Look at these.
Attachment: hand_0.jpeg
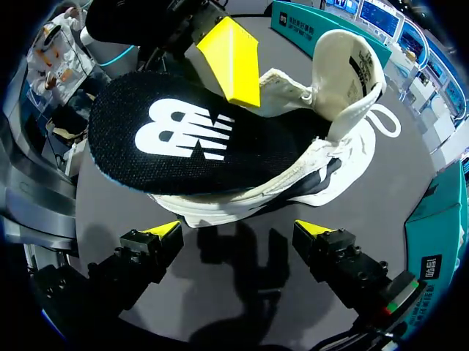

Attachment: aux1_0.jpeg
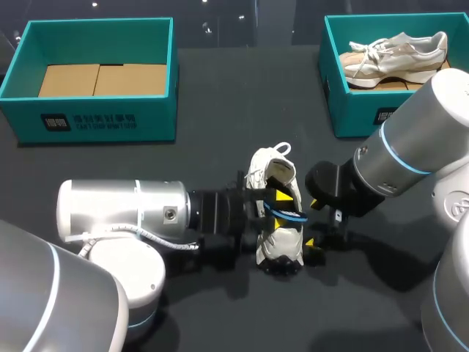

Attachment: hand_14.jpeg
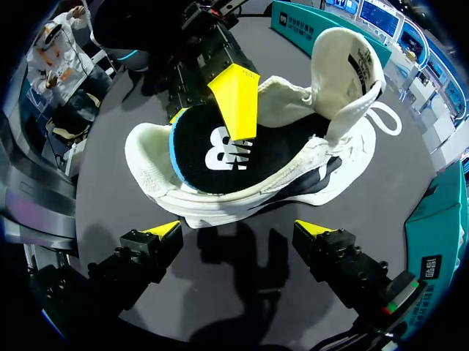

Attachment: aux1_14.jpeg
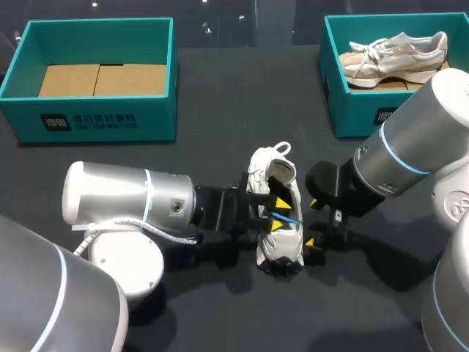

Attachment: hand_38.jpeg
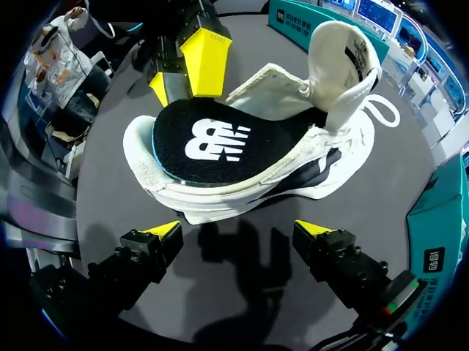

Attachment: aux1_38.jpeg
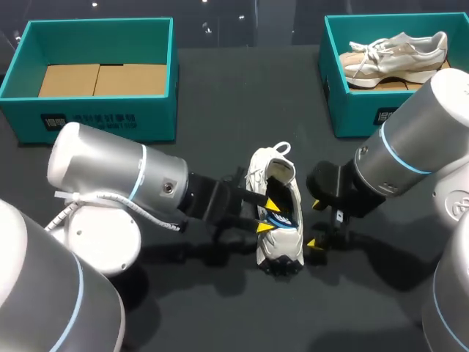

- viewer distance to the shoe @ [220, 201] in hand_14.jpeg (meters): 0.097
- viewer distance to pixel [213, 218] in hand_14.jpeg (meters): 0.156
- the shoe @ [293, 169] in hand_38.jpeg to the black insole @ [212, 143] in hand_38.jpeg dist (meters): 0.054
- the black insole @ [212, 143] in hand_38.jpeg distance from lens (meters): 0.099
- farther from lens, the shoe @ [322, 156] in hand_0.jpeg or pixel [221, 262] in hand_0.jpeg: pixel [221, 262] in hand_0.jpeg
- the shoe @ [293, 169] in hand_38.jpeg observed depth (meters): 0.091
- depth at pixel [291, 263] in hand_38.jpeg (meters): 0.147
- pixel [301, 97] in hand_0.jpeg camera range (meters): 0.113
